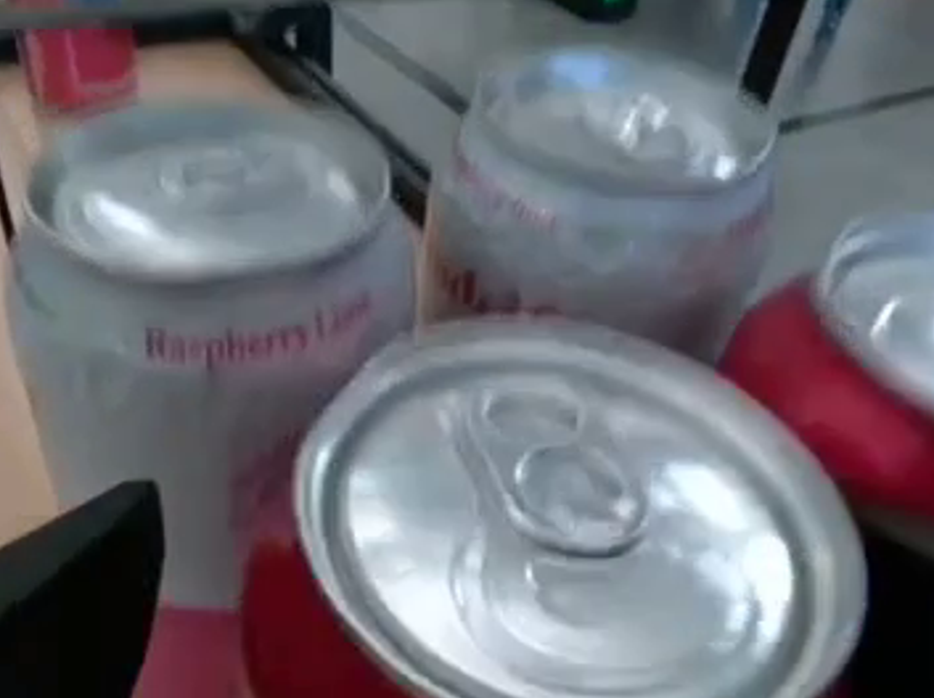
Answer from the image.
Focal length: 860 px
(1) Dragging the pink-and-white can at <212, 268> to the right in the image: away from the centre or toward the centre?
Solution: toward the centre
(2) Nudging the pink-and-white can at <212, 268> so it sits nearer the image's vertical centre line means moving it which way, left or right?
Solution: right
